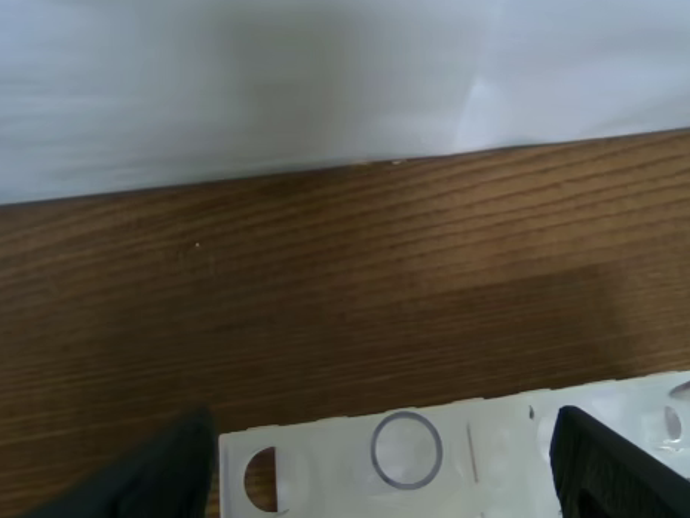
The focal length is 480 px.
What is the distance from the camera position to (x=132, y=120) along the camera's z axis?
230mm

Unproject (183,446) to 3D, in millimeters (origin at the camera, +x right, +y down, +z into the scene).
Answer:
(-26, 31, 81)

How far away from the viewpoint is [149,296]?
258mm

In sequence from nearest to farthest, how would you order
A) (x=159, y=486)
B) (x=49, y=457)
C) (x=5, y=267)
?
(x=159, y=486) < (x=49, y=457) < (x=5, y=267)

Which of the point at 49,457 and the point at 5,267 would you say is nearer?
the point at 49,457

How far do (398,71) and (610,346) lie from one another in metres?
0.171

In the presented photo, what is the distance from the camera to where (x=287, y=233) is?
26.4cm

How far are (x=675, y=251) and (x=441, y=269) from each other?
130 millimetres

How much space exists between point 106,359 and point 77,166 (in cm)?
10.0

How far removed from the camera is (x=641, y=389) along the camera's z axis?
0.455 feet

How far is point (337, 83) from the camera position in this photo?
0.219 metres

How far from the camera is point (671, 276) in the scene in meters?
0.245

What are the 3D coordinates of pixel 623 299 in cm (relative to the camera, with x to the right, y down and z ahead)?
(14.7, 2.1, 24.2)

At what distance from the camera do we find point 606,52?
21.4cm

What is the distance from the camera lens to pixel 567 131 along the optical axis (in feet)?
0.874

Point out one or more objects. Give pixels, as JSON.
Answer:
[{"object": "single clear test tube", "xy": [405, 446]}]

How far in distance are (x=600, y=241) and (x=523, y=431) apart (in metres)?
0.158

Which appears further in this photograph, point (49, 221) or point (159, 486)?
point (49, 221)
